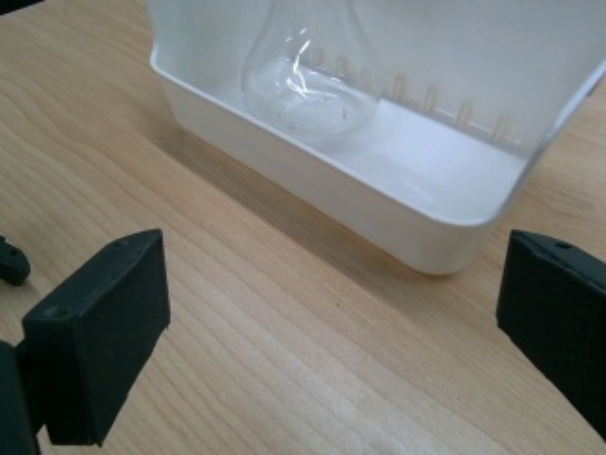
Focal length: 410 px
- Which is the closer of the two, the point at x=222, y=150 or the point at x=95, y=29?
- the point at x=222, y=150
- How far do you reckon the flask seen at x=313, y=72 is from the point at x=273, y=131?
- 14.6 cm
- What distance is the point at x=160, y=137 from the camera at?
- 28.3 cm
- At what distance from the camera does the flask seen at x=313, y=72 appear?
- 32.1 cm
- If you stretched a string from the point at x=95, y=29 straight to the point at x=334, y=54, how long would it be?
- 25.5 cm
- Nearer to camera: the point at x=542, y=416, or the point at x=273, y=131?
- the point at x=542, y=416
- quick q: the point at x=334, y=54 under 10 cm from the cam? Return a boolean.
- false
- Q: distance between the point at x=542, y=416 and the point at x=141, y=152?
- 26.1 cm
